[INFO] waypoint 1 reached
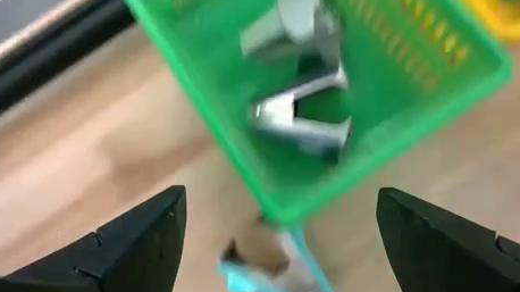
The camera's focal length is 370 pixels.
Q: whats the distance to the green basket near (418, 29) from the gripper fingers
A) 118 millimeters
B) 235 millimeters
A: A
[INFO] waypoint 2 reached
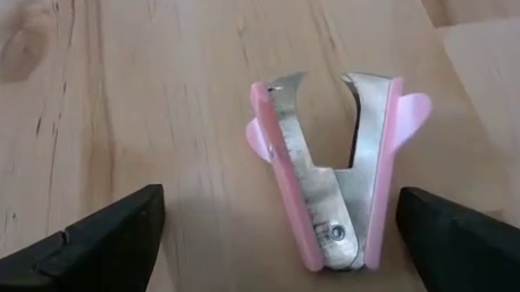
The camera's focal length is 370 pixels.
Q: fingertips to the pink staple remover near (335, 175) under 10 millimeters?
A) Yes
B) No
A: B
